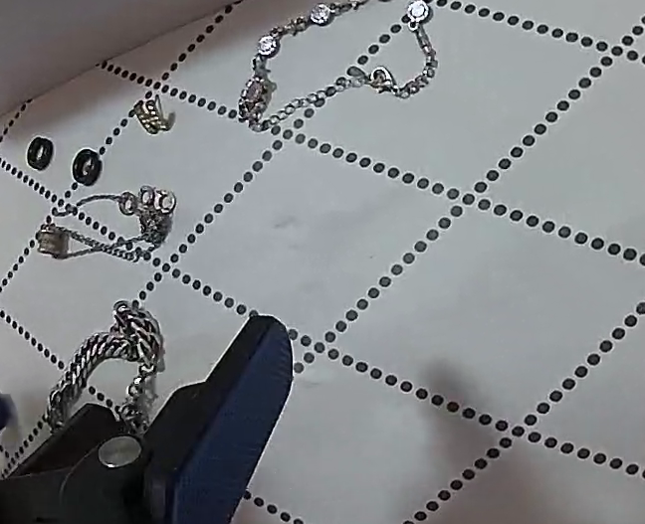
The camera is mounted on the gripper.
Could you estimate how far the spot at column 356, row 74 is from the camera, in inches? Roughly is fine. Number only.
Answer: 7
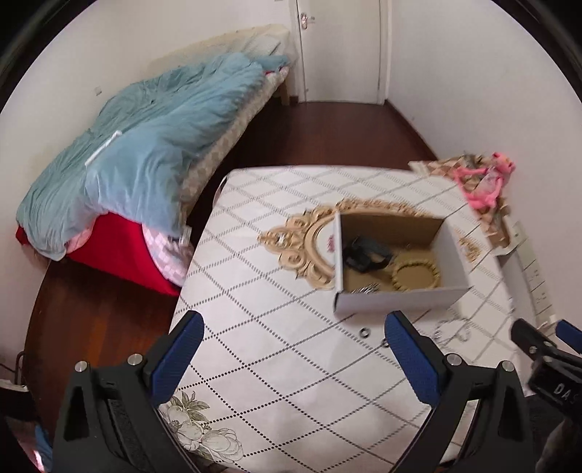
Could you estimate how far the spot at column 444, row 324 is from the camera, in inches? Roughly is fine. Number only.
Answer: 10
